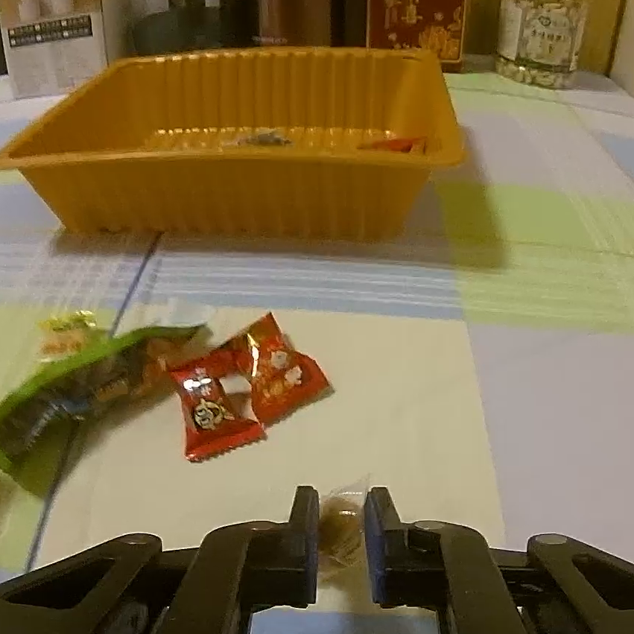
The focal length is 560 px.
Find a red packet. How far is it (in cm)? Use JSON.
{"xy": [215, 428], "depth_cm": 20.8}
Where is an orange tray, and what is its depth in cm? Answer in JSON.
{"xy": [100, 179], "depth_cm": 27.6}
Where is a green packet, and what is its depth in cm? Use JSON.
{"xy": [74, 387], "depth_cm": 20.0}
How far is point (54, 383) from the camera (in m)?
0.192
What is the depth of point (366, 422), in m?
0.223
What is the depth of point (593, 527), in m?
0.189
